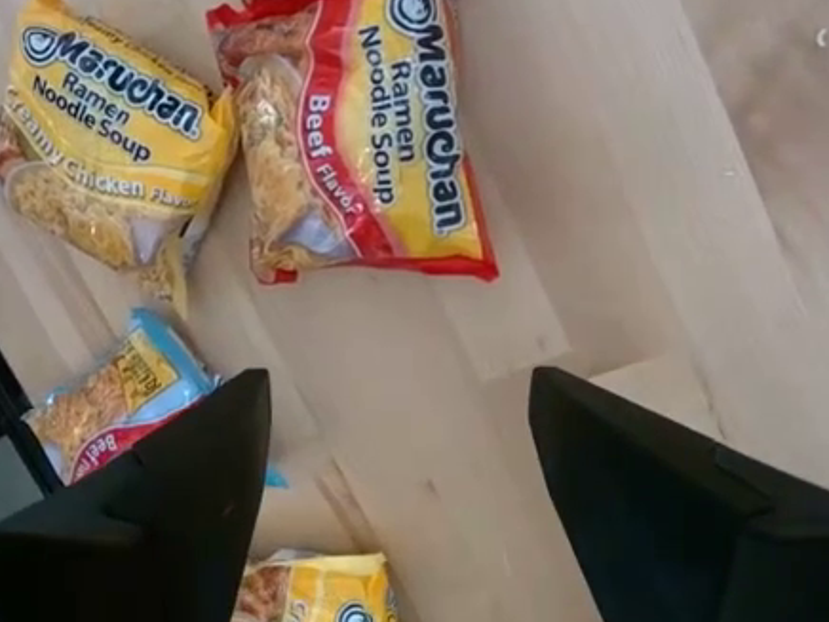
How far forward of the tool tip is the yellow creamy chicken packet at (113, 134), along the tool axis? It's 19 centimetres.
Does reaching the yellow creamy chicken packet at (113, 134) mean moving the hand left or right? It's left for the yellow creamy chicken packet at (113, 134).
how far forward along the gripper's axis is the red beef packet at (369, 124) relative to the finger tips It's 15 centimetres.
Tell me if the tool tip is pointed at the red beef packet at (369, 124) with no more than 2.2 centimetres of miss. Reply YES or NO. NO
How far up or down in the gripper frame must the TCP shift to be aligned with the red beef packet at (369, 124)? For the arm to point straight at the red beef packet at (369, 124), its up/down shift in the gripper's frame is 3 centimetres up.
